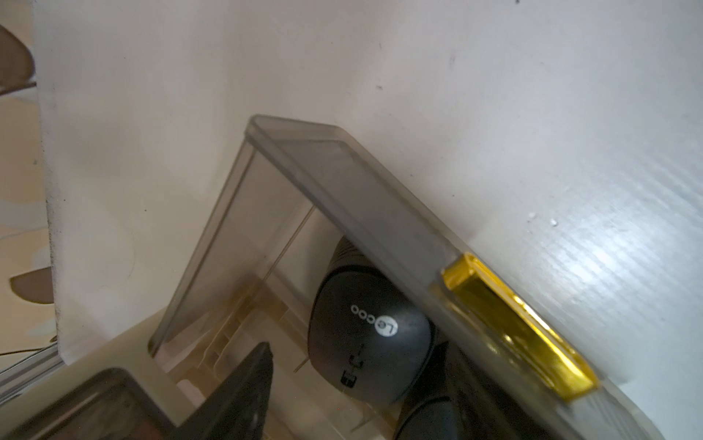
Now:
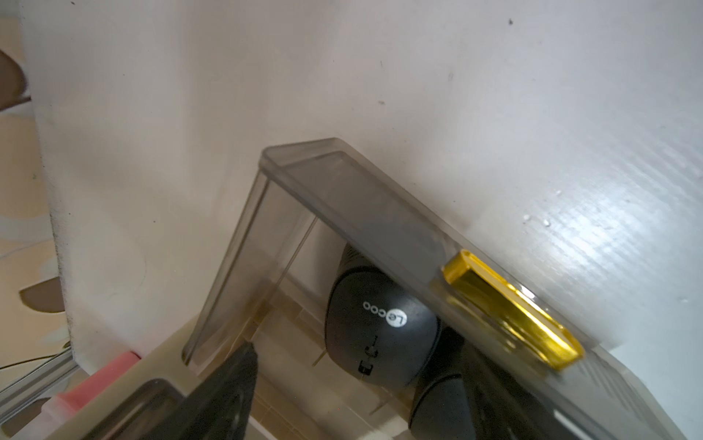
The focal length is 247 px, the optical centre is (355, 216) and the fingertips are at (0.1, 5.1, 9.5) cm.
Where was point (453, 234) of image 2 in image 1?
[455, 241]
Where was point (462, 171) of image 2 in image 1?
[464, 163]
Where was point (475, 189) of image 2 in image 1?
[478, 184]
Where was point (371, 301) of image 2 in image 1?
[359, 305]
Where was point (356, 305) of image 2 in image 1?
[343, 308]
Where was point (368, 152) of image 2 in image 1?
[370, 145]
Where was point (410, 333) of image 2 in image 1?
[400, 344]
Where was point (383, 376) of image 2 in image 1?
[367, 390]
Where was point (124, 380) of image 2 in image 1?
[78, 366]
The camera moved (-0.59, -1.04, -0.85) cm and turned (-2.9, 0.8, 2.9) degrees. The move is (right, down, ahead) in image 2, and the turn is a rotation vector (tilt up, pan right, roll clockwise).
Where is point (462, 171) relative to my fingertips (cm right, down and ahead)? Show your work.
In image 1: (464, 163)
Lens distortion: small
Corrected for the turn = (464, 163) rotated by (2.9, -0.8, -2.9) degrees = (458, 145)
Shift in y = 145 − 171 = -26 px
Pixels from centre = 145 − 216 = -71 px
Depth = (focal length × move down − pixels from centre × move ahead) ÷ shift = (247 × (-1.04) − (-71) × (-0.85)) ÷ (-26) = (-256.88 − 60.35) ÷ (-26) = -317.23 ÷ (-26) = 12.2 cm
Right of the camera = (x − centre x) × depth ÷ focal length = (462 − 355) × 12.2 ÷ 247 = 5.3 cm
Down from the camera = (y − centre y) × depth ÷ focal length = (171 − 216) × 12.2 ÷ 247 = -2.2 cm
Offset = (right, down, depth) − fingertips = (5.3, -2.2, 12.2) − (0.1, 5.1, 9.5) = (5.2, -7.3, 2.7) cm
Between the fingers? no
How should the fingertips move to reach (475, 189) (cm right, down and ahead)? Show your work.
In image 1: (478, 184)
Lens distortion: small
Corrected for the turn = (478, 184) rotated by (2.9, -0.8, -2.9) degrees = (473, 165)
Shift in y = 165 − 189 = -24 px
Pixels from centre = 165 − 216 = -51 px
Depth = (focal length × move down − pixels from centre × move ahead) ÷ shift = (247 × (-1.04) − (-51) × (-0.85)) ÷ (-24) = (-256.88 − 43.35) ÷ (-24) = -300.23 ÷ (-24) = 12.5 cm
Right of the camera = (x − centre x) × depth ÷ focal length = (475 − 355) × 12.5 ÷ 247 = 6.1 cm
Down from the camera = (y − centre y) × depth ÷ focal length = (189 − 216) × 12.5 ÷ 247 = -1.4 cm
Offset = (right, down, depth) − fingertips = (6.1, -1.4, 12.5) − (0.1, 5.1, 9.5) = (6.0, -6.5, 3.0) cm
Between the fingers? no
